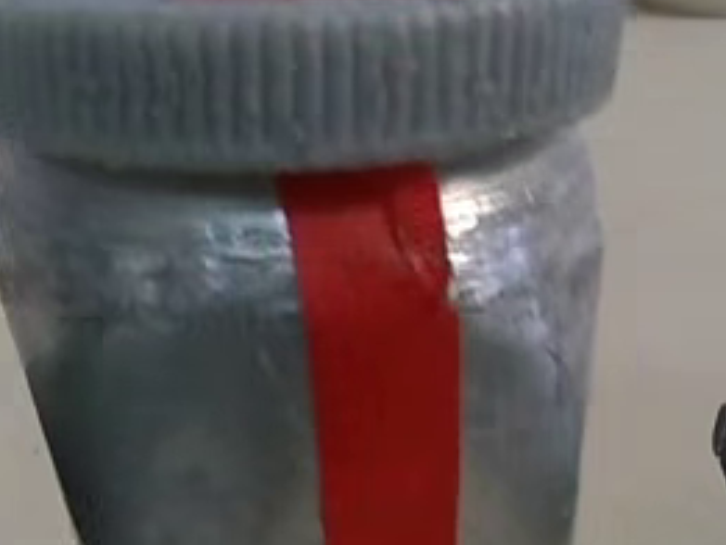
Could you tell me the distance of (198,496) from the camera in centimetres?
7.4

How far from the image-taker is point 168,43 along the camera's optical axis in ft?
0.21

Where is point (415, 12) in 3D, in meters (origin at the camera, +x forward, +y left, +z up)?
(0.065, -0.003, 0.015)

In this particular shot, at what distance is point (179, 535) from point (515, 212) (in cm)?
3.2

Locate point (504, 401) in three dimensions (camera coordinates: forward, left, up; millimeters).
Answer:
(76, -10, -9)

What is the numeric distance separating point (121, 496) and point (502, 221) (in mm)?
33

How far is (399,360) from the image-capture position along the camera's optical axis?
0.07 meters

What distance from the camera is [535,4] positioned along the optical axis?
68mm

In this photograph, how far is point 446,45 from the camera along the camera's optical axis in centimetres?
6.6

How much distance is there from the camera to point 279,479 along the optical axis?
0.07 m

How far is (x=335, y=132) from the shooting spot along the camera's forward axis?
0.219 feet

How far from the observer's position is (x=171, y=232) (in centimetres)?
6.8

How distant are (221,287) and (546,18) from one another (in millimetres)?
26

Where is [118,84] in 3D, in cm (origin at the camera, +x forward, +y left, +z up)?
(6.6, 1.5, 1.1)

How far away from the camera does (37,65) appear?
0.221ft
